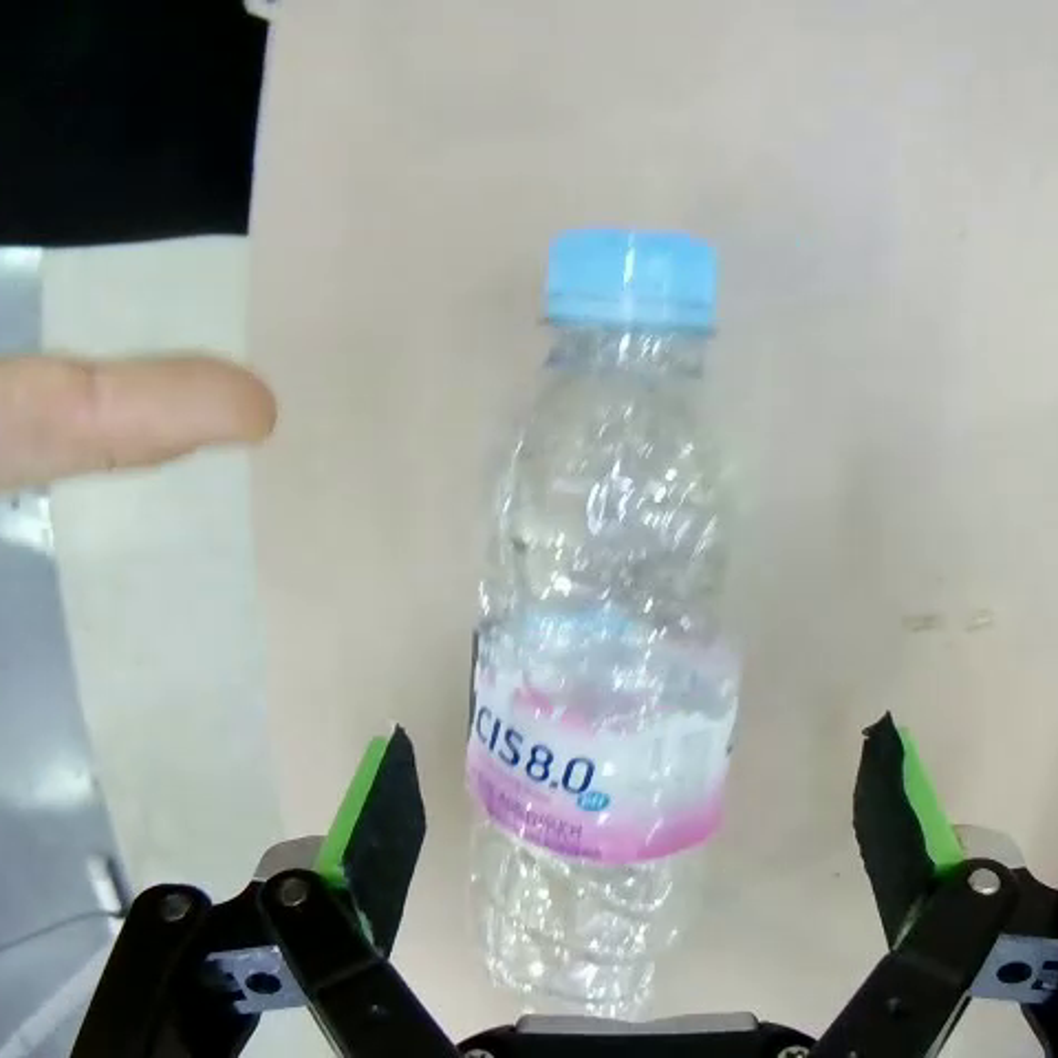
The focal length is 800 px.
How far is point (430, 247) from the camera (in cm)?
17.3
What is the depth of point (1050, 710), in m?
0.17
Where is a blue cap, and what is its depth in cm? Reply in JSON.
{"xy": [611, 276], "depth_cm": 12.9}
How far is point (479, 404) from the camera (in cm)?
18.0
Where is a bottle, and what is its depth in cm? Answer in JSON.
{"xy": [607, 677], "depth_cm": 13.6}
